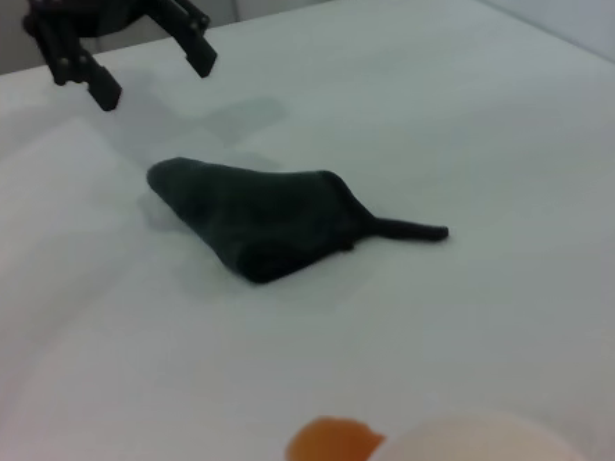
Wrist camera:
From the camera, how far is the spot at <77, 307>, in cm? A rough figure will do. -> About 48 centimeters from the camera.
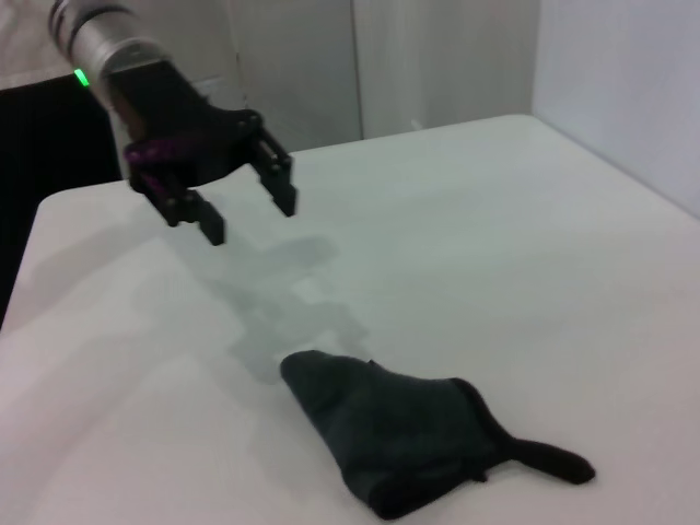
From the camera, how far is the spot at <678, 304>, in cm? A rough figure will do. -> About 49 centimeters from the camera.
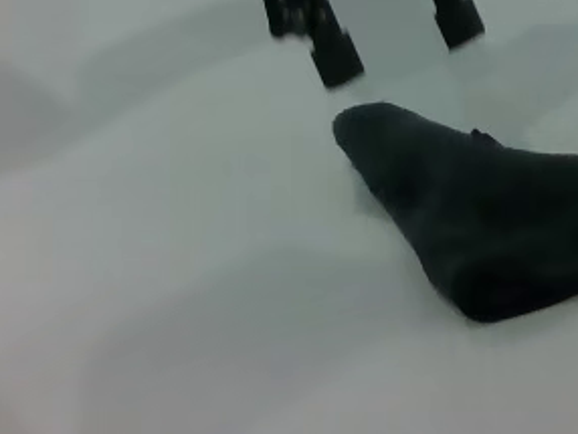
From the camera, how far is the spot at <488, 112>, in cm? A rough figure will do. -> About 56 centimeters from the camera.
